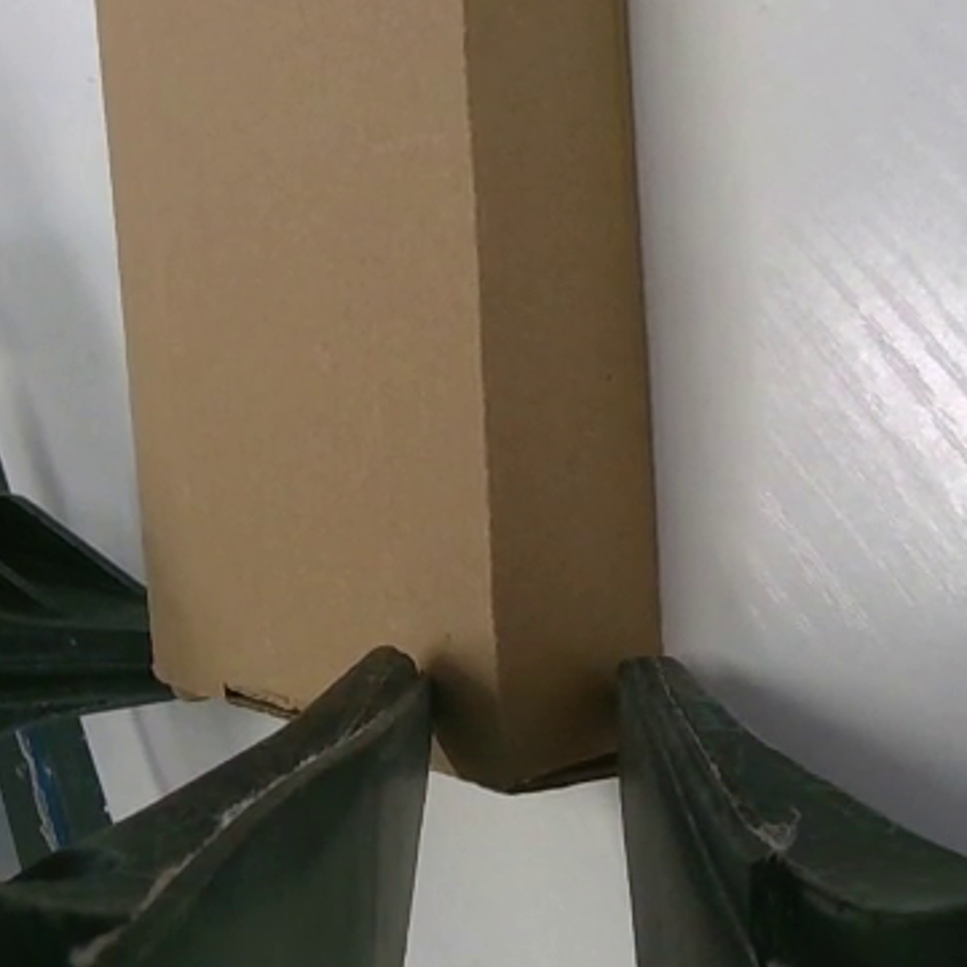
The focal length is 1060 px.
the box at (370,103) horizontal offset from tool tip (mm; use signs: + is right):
-22
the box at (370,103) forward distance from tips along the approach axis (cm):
6.4
